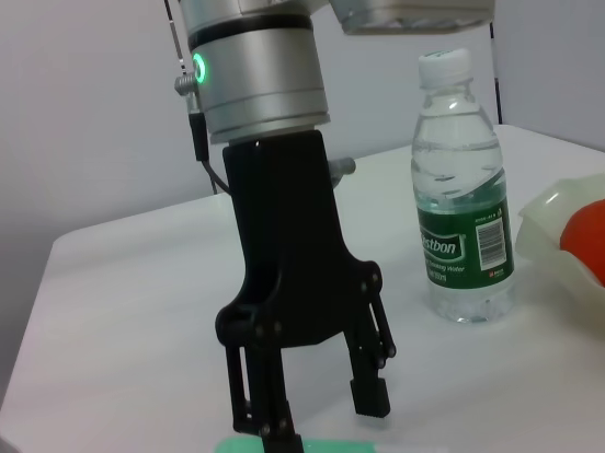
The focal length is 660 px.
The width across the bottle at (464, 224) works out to 2.3 inches.
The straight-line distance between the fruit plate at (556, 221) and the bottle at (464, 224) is 4.3 inches.
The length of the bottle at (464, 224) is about 7.0 inches.
